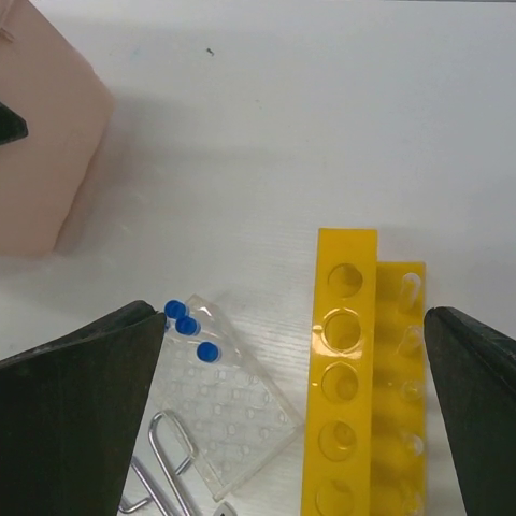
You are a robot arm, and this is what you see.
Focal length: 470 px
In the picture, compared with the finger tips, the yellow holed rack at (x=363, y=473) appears lower.
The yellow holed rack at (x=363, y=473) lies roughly 155 millimetres from the fingertips.
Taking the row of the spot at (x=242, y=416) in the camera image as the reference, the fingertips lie above it.
